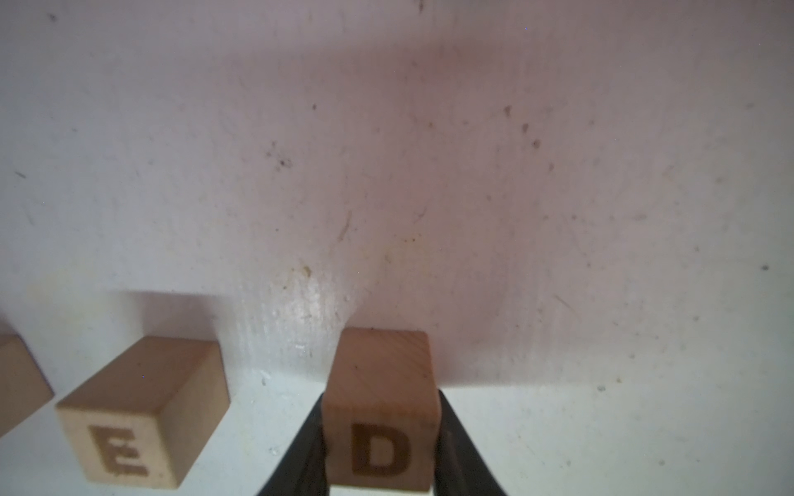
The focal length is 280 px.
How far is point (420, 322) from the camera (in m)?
0.096
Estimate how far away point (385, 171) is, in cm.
8.0
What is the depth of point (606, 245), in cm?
8.3
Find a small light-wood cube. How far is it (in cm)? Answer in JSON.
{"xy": [142, 416], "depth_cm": 7.7}
